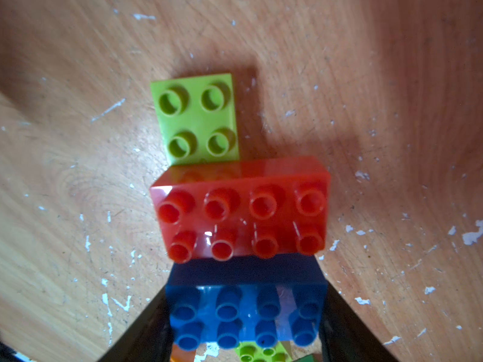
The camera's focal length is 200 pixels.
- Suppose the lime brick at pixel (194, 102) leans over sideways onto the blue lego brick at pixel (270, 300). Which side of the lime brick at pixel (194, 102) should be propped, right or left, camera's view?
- right
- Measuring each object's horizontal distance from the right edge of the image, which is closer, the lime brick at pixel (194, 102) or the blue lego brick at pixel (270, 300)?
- the blue lego brick
